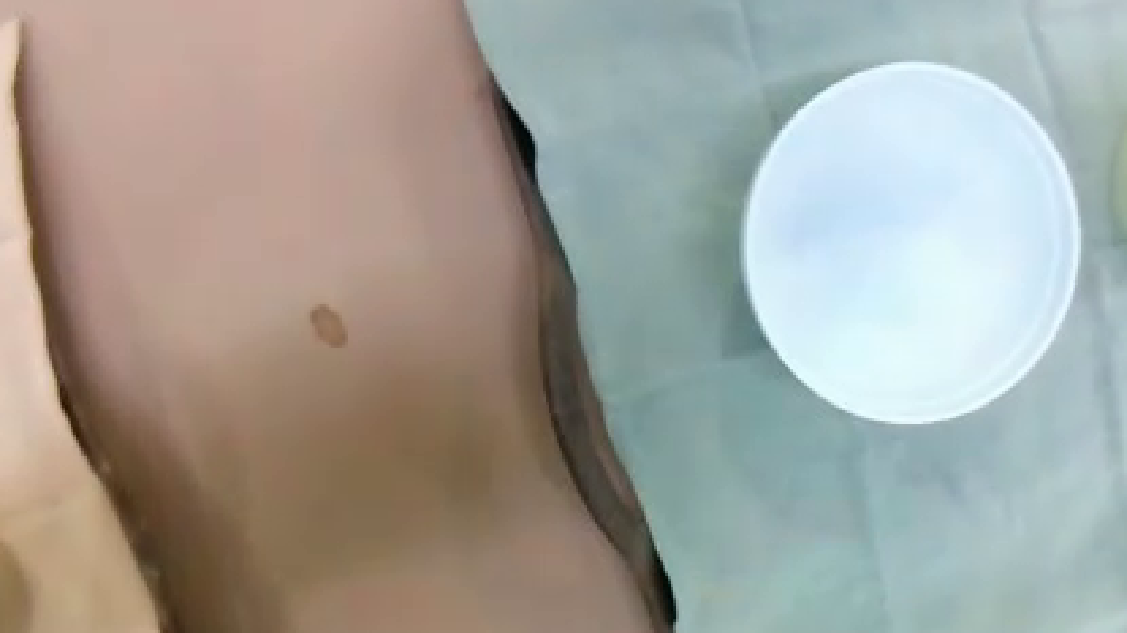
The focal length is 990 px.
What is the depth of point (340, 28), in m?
0.317
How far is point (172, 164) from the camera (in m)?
0.321
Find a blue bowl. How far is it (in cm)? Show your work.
Position in the image: (916, 243)
Edges: (911, 63), (911, 425)
Size in pixels = 425 - 63 = 362 px
Actual size ≈ 11.5 cm
Distance from the camera = focal length · actual size / size in pixels = 990 · 11.5 / 362 = 31.5 cm
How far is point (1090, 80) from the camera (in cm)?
33.9
